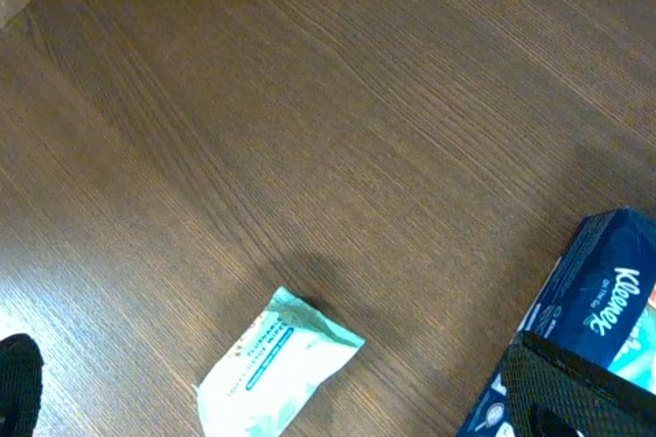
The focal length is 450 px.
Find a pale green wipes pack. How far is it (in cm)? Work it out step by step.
Position in the image: (293, 348)
Edges: (232, 347), (302, 405)
Size in the image = √((302 - 232)² + (405 - 347)²) = 91 px
Physical size ≈ 6.2 cm
Depth = focal length × physical size / size in the image = 450 × 6.2 / 91 = 30.7 cm
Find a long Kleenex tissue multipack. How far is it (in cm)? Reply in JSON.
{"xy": [626, 307], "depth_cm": 25.8}
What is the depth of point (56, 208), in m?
0.378
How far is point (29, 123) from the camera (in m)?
0.399
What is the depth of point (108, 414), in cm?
33.9
